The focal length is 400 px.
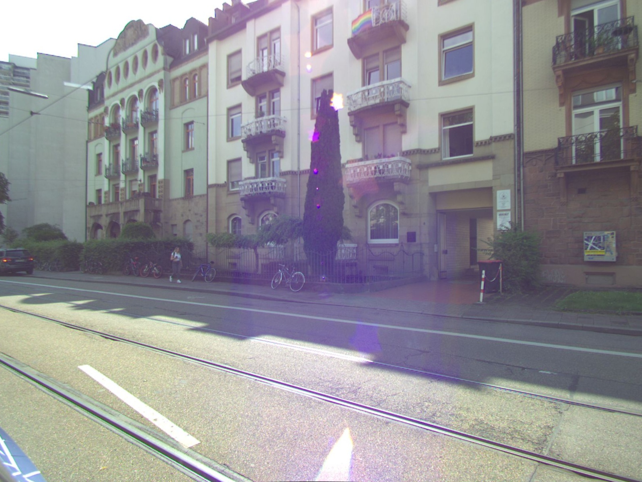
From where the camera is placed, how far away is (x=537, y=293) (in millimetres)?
13018

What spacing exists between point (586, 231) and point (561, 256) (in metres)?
1.17

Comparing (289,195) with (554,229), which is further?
(289,195)

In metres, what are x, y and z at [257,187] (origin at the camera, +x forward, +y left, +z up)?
(22.78, 3.63, 2.97)

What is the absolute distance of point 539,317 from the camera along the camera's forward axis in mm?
9260

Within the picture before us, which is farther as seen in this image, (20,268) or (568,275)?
(20,268)

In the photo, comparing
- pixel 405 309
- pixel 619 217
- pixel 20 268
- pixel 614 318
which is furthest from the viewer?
pixel 20 268

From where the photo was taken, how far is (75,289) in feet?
53.5

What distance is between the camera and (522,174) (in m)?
15.7

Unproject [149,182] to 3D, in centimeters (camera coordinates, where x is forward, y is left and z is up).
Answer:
(3246, 1397, 459)

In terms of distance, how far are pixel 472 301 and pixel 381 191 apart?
862cm

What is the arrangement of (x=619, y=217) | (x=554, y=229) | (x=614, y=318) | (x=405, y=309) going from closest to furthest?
(x=614, y=318) → (x=405, y=309) → (x=619, y=217) → (x=554, y=229)

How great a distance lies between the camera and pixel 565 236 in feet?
48.8

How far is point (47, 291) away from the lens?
15.8 meters

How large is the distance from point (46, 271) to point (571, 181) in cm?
3372

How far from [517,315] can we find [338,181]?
25.7 feet

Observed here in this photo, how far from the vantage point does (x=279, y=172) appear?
23247 mm

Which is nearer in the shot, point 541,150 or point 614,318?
point 614,318

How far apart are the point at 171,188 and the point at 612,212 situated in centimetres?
2752

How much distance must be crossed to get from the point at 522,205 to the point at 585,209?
2.09 metres

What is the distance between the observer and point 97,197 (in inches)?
1542

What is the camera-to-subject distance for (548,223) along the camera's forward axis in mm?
15238

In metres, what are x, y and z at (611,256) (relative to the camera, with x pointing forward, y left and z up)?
(13.75, -9.90, -0.52)
